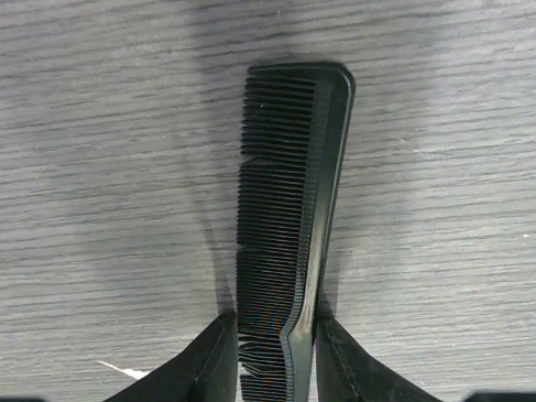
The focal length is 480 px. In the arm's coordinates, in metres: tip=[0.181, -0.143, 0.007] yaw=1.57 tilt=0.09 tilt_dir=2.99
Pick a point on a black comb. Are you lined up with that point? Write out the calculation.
Black comb: pixel (298, 94)
Going straight down, the gripper lands at: (273, 323)
Offset right in the picture ≈ 0.006 m
Offset up in the picture ≈ 0.077 m
Picture right, in the arm's axes = (cos(yaw), sin(yaw)) = (cos(1.57), sin(1.57)) = (0.001, 1.000)
Picture up, in the arm's axes = (-sin(yaw), cos(yaw)) = (-1.000, 0.001)
Move = offset right · picture right + offset up · picture up = 0.006 · (0.001, 1.000) + 0.077 · (-1.000, 0.001) = (-0.077, 0.006) m
Goal = tip + move = (0.181, -0.143) + (-0.077, 0.006) = (0.104, -0.137) m
Length of the move = √((-0.077)² + 0.006²) = 0.077 m
Lined up (within 0.02 m)? 0.077 ≥ 0.02, so no
